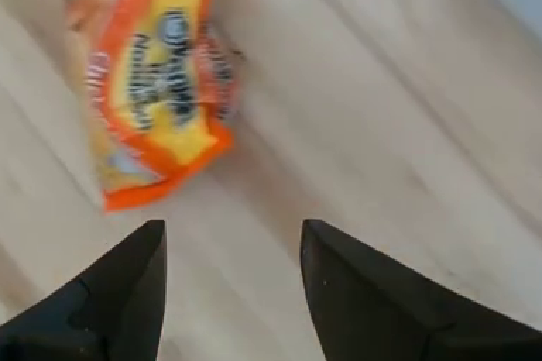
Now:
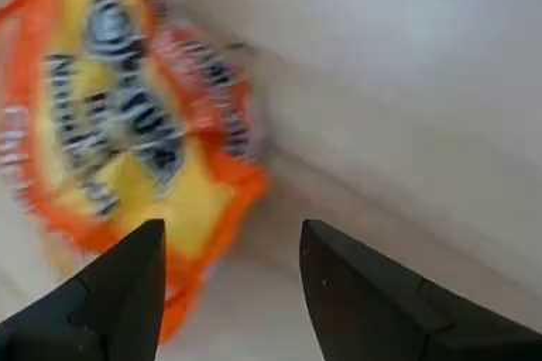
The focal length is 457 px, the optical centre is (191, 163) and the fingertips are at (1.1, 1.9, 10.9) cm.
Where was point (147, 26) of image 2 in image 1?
[195, 36]
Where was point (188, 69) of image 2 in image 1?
[210, 68]
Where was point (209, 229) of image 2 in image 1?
[197, 154]
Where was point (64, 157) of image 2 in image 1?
[127, 92]
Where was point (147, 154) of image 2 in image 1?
[174, 105]
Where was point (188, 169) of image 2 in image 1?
[194, 121]
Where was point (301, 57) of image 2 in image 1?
[270, 73]
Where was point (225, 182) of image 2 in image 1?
[213, 135]
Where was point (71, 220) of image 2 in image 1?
[123, 127]
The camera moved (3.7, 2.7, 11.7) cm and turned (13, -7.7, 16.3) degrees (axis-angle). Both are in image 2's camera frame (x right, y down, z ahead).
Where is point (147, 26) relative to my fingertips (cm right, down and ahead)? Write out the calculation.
Same point in image 1: (195, 36)
Lens distortion: small
Corrected for the turn = (195, 36) rotated by (-13, 7.7, -16.3) degrees = (235, 136)
Disparity in y = 136 − 26 = 110 px
Pixels from centre = 136 − 163 = -27 px
Depth = (focal length × move down − pixels from centre × move ahead) ÷ disparity = (457 × 2.7 − (-27) × 11.7) ÷ 110 = (1233.9 − (-315.9)) ÷ 110 = 1549.8 ÷ 110 = 14.1 cm
Right of the camera = (x − centre x) × depth ÷ focal length = (147 − 191) × 14.1 ÷ 457 = -1.4 cm
Down from the camera = (y − centre y) × depth ÷ focal length = (26 − 163) × 14.1 ÷ 457 = -4.2 cm
From the fingertips = (right, down, depth) − fingertips = (-1.4, -4.2, 14.1) − (1.1, 1.9, 10.9) = (-2.5, -6.1, 3.2) cm
Would the fingertips close on that exact spot? no
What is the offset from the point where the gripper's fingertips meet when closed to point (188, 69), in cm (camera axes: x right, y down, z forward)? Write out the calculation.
Same point in image 1: (210, 68)
Lens distortion: small
Corrected for the turn = (210, 68) rotated by (-13, 7.7, -16.3) degrees = (258, 161)
Disparity in y = 161 − 69 = 92 px
Pixels from centre = 161 − 163 = -2 px
Depth = (focal length × move down − pixels from centre × move ahead) ÷ disparity = (457 × 2.7 − (-2) × 11.7) ÷ 92 = (1233.9 − (-23.4)) ÷ 92 = 1257.3 ÷ 92 = 13.7 cm
Right of the camera = (x − centre x) × depth ÷ focal length = (188 − 191) × 13.7 ÷ 457 = -0.1 cm
Down from the camera = (y − centre y) × depth ÷ focal length = (69 − 163) × 13.7 ÷ 457 = -2.8 cm
From the fingertips = (right, down, depth) − fingertips = (-0.1, -2.8, 13.7) − (1.1, 1.9, 10.9) = (-1.2, -4.7, 2.8) cm
Would the fingertips close on that exact spot? no
